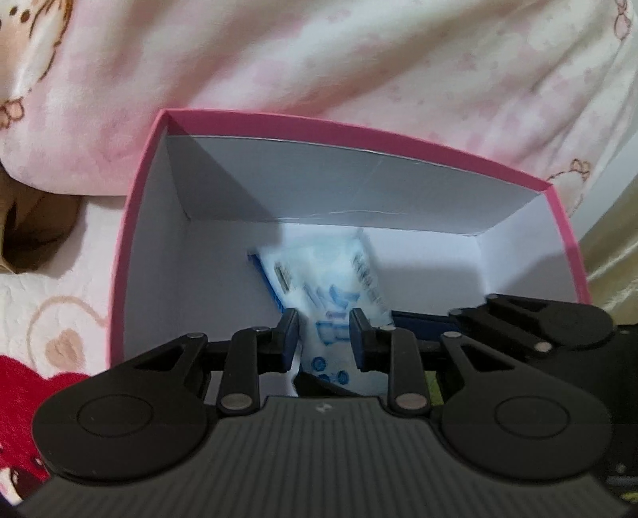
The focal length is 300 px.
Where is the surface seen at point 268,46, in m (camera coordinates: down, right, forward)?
(-0.107, -0.028, 0.125)

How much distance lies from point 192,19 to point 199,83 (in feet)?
0.122

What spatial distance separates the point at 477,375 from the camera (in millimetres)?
67

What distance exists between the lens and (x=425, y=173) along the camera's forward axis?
180mm

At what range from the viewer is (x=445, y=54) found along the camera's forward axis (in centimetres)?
14.6

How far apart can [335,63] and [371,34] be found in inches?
1.08

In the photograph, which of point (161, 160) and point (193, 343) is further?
point (161, 160)

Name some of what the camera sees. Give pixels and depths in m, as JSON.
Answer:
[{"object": "pink box", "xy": [138, 207], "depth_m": 0.103}, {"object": "pink patterned blanket", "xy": [319, 72], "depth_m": 0.141}, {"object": "blue-and-white wet wipes pack", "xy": [325, 295], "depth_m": 0.171}]

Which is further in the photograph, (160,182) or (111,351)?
(160,182)

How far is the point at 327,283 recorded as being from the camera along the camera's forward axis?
17.4 centimetres

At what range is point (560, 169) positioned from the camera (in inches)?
8.76

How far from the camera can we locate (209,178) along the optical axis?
0.166 meters

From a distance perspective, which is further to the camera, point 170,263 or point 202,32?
point 170,263

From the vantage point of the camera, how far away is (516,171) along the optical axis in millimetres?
180

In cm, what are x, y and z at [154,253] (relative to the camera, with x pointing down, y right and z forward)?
(0.0, -8.4, 13.2)

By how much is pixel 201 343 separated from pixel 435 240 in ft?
0.768

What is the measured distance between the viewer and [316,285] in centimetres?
17.2

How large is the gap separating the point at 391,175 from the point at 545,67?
165 millimetres
